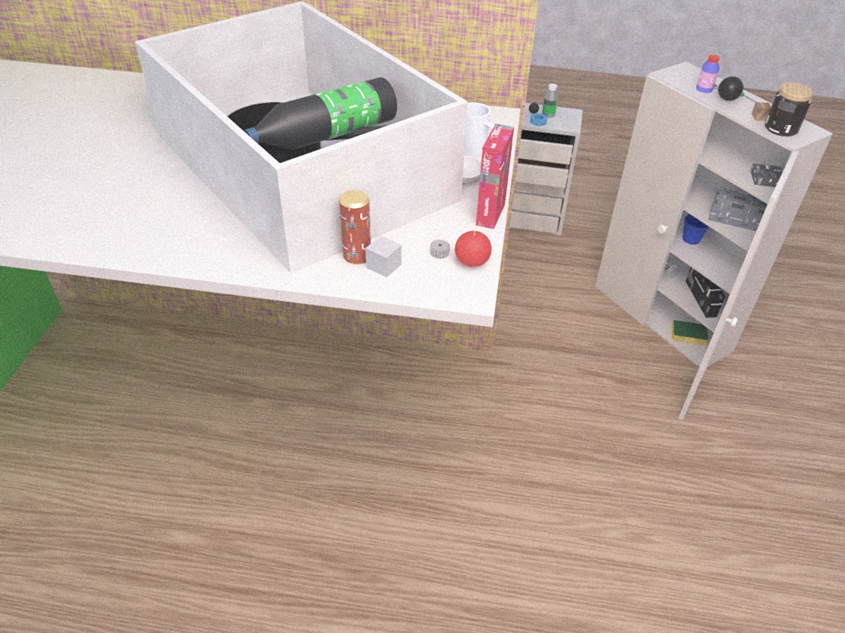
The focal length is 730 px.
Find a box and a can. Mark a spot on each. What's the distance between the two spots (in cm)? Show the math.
Box: pixel (494, 175), depth ~ 135.1 cm
Can: pixel (355, 225), depth ~ 128.0 cm
Offset in the image plane ~ 27.2 cm
Depth offset = 135.1 - 128.0 = 7.1 cm
Straight-line distance = sqrt(offset in the image plane**2 + depth offset**2) = sqrt(27.2**2 + 7.1**2) = 28.1 cm
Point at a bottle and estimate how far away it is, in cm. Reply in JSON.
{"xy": [327, 114], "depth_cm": 137.9}
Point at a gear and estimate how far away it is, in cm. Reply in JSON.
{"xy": [439, 249], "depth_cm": 135.4}
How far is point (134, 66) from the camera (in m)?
1.974
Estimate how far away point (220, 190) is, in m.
1.457
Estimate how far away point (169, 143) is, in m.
1.620
